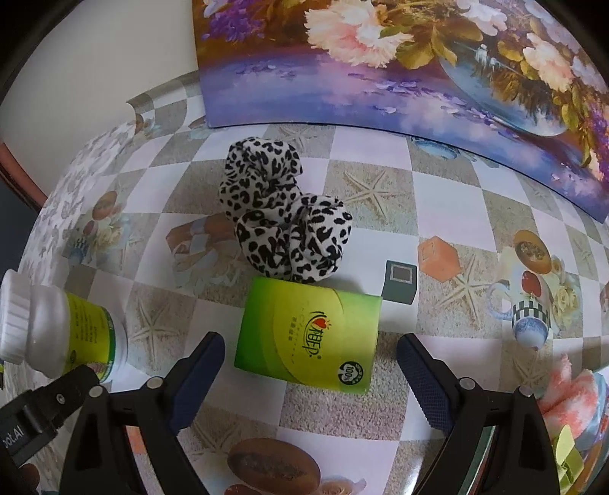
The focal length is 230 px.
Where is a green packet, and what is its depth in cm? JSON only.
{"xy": [314, 336], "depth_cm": 10.0}
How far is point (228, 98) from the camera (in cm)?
18.0
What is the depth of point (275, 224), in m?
0.121
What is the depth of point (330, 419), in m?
0.104
